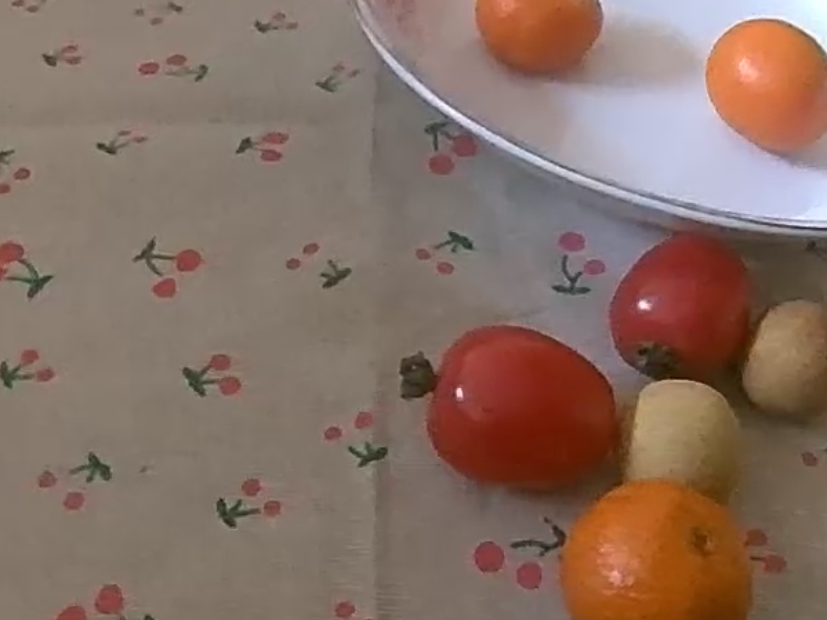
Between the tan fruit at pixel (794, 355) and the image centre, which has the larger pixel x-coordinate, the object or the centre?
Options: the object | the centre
the object
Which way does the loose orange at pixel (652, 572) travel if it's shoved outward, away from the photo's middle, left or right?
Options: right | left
right
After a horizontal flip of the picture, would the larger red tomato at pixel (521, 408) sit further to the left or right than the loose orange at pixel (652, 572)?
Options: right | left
right
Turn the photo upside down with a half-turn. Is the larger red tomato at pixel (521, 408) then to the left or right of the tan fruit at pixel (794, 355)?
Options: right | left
right
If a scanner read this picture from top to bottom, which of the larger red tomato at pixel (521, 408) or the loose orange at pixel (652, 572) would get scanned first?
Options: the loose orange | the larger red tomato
the larger red tomato
